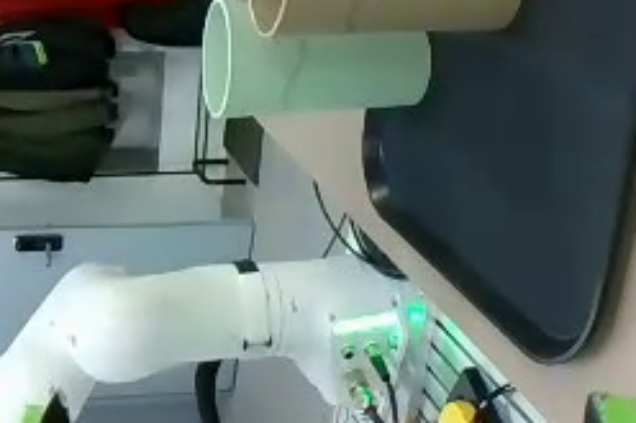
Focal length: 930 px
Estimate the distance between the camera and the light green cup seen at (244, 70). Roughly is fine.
63 centimetres
